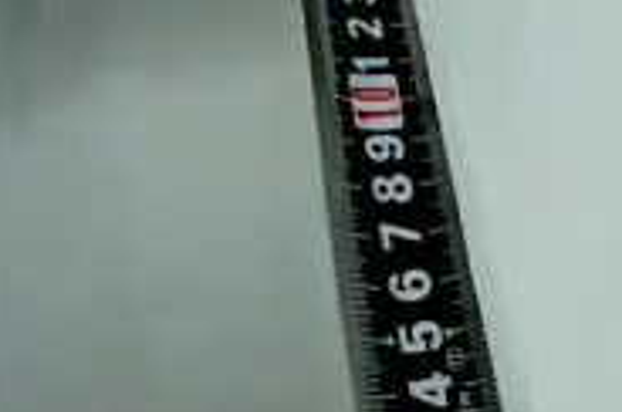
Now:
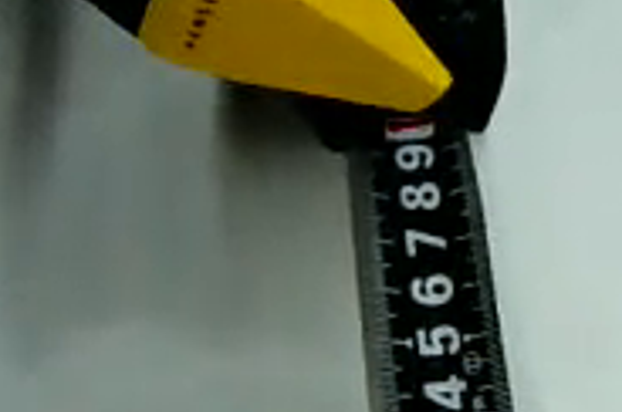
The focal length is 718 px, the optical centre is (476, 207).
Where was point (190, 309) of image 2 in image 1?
[168, 55]
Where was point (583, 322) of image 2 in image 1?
[506, 23]
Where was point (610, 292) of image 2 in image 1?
[528, 0]
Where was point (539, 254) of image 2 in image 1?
out of view
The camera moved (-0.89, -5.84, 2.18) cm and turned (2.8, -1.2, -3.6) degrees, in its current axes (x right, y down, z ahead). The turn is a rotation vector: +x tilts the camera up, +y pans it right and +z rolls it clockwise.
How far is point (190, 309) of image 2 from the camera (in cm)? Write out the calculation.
Match in image 1: (168, 55)
Lens distortion: too large to triangulate
Depth by eye ≈ 15.1 cm
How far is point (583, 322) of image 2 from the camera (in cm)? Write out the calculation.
Match in image 1: (506, 23)
Lens distortion: small
Corrected for the turn = (506, 23) rotated by (-2.8, 1.2, 3.6) degrees = (531, 62)
Disparity in y = 62 - 322 = -260 px
Pixels from centre = 62 - 207 = -145 px
Depth = (focal length · move down - pixels from centre · move ahead) / disparity = (718 · (-5.84) - (-145) · 2.18) / (-260) = (-4193.12 - (-316.1)) / (-260) = -3877.02 / (-260) = 14.9 cm
